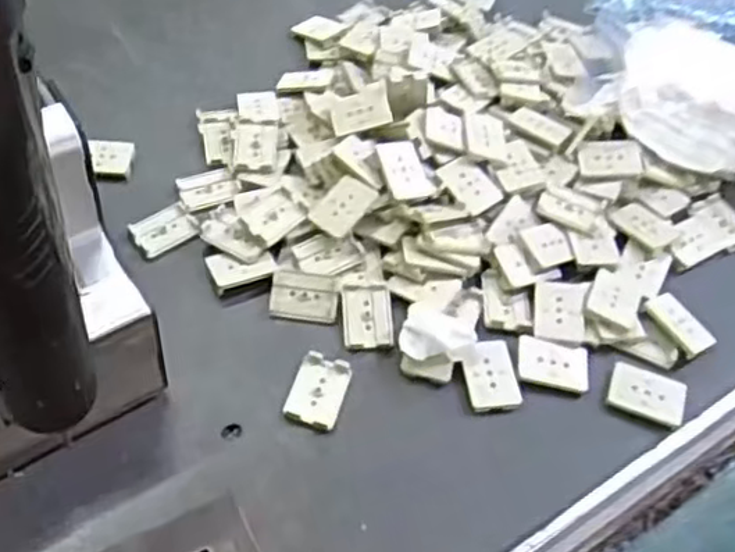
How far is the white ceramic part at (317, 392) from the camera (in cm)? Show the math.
Endpoints: (341, 359), (314, 430)
Actual size: about 4.0 cm
Size in pixels = sqrt((341 - 314)^2 + (430 - 359)^2) = 76 px
Focal length: about 850 px
Depth = focal length * actual size / size in pixels = 850 * 4.0 / 76 = 44.7 cm
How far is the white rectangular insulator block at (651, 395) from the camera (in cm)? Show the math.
Endpoints: (609, 382), (684, 409)
Actual size: about 4.3 cm
Size in pixels = sqrt((684 - 609)^2 + (409 - 382)^2) = 80 px
Depth = focal length * actual size / size in pixels = 850 * 4.3 / 80 = 45.7 cm
